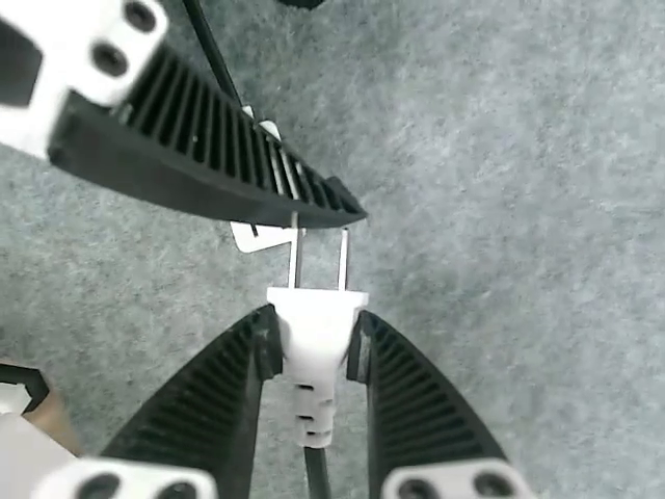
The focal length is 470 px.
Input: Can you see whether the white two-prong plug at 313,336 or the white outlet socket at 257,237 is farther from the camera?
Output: The white outlet socket.
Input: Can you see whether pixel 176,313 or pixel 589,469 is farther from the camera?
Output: Pixel 589,469.
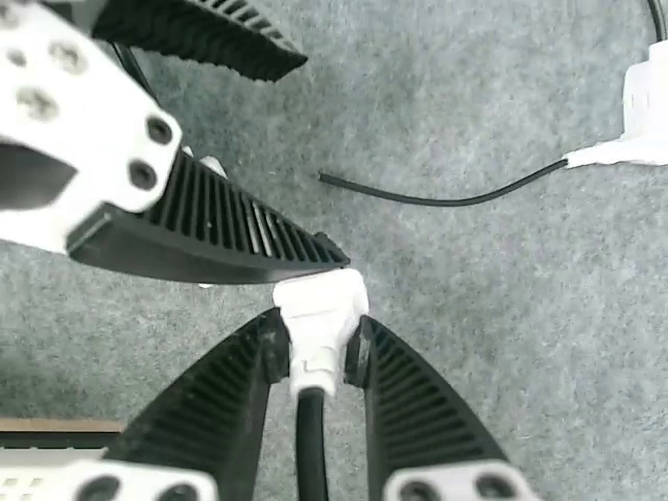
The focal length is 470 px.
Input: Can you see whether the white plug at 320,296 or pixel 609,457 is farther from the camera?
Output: Pixel 609,457.
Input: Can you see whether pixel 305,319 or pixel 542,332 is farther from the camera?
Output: Pixel 542,332.
